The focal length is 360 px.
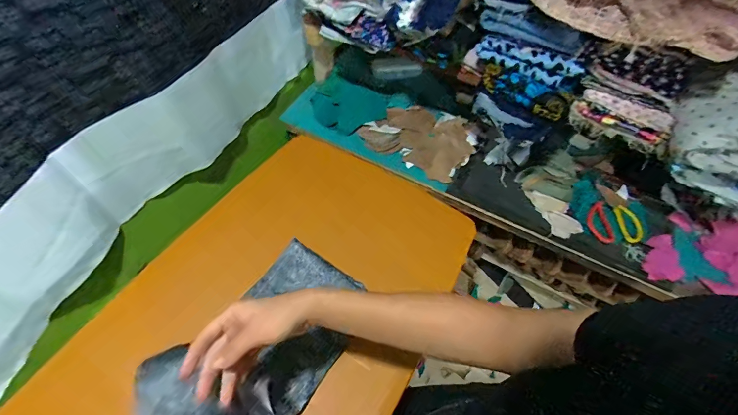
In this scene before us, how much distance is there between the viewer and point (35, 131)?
59.0 cm

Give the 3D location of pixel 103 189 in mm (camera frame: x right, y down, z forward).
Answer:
(-512, -35, 713)

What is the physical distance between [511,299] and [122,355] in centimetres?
127.8

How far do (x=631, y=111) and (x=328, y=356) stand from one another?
69.7 cm

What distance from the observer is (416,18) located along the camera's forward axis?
69.1 cm

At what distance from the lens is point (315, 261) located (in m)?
0.606

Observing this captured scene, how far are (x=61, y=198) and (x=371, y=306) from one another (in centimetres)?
62.6

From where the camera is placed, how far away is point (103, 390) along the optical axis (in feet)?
2.026

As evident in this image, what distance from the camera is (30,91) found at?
565 mm

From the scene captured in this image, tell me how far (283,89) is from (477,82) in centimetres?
61.5

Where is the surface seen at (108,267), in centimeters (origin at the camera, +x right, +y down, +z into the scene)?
(-57.8, 13.4, 81.9)

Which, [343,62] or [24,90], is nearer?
[24,90]

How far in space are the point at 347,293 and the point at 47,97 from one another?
0.590 m

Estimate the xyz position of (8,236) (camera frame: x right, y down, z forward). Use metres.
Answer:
(-0.578, 0.047, 0.595)

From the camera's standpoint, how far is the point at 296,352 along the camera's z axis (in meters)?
0.557

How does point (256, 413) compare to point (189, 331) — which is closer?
point (256, 413)

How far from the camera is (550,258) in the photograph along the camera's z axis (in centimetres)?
100.9

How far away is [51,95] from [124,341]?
17.09 inches

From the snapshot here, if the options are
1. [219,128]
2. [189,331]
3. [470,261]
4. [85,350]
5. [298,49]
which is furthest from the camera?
[470,261]

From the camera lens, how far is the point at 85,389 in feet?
1.972

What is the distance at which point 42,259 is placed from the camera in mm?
654

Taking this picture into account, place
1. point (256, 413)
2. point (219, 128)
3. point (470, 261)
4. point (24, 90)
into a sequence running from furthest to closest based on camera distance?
point (470, 261)
point (219, 128)
point (24, 90)
point (256, 413)

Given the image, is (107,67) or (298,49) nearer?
(107,67)
